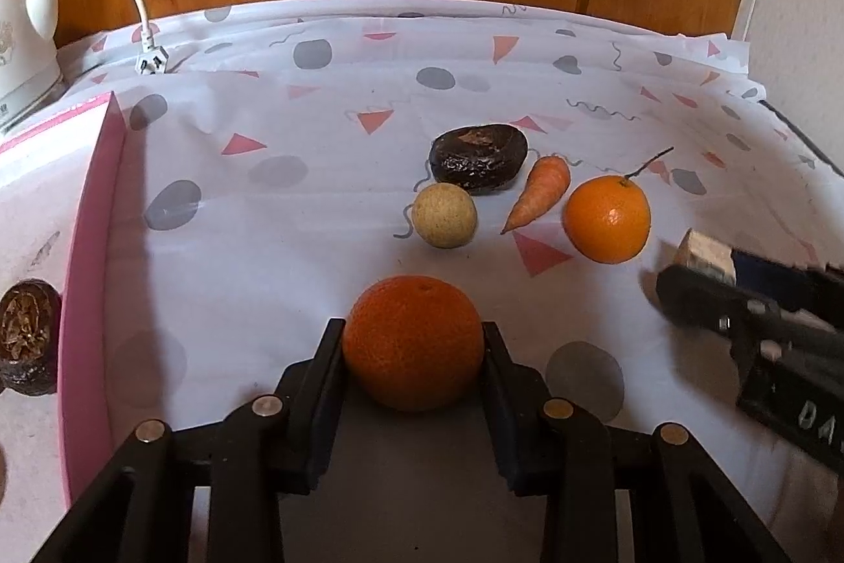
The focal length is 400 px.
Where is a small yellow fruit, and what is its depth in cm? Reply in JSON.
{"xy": [444, 214], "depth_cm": 15.1}
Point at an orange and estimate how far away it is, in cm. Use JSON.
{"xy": [412, 337], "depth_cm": 9.3}
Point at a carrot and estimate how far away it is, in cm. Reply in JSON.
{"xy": [548, 179], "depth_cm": 17.9}
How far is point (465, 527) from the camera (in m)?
0.080
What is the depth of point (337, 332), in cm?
10.7
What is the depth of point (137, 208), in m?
0.157
